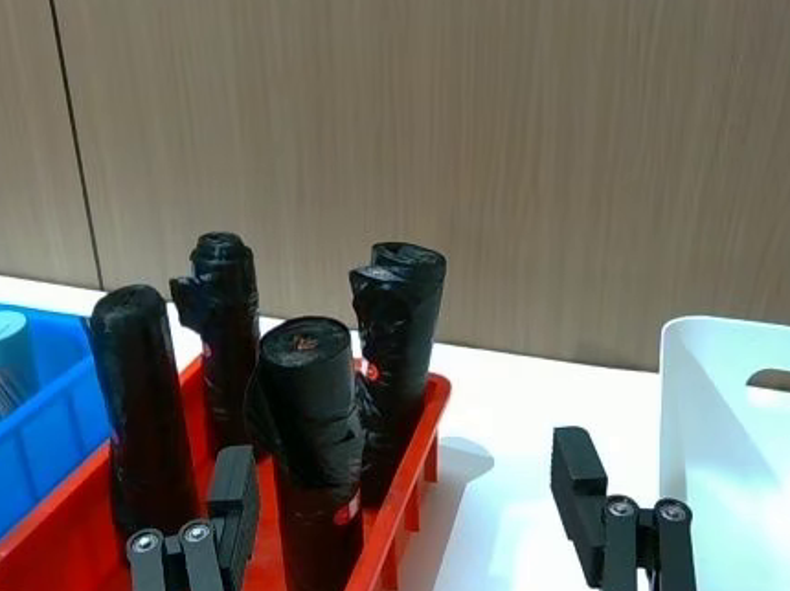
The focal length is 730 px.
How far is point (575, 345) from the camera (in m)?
0.62
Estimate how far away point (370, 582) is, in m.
0.33
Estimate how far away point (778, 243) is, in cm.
53.9
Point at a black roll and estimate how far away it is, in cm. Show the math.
Location: (153, 487)
Opposite edges: (109, 417), (180, 406)
Span in the image = √((180 − 109)² + (417 − 406)²) = 72 px
True span ≈ 3.6 cm
Distance from the camera = focal length × true span / span in the image = 730 × 3.6 / 72 = 36.5 cm
